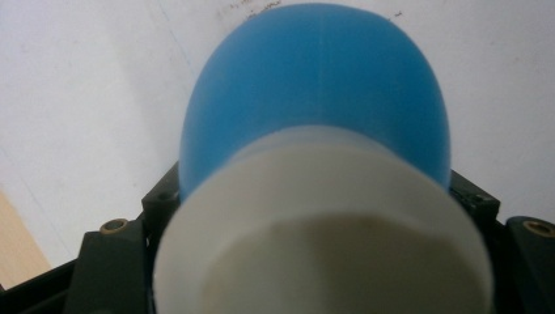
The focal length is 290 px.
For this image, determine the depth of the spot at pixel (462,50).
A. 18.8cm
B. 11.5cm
A.

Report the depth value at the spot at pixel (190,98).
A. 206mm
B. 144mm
A.

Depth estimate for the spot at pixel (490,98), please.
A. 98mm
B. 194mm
B.

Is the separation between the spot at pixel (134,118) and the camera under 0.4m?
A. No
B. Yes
B.

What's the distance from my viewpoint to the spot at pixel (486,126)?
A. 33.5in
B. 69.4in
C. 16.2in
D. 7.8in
D.

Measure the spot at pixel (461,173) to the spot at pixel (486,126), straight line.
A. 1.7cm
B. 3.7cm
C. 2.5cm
B.

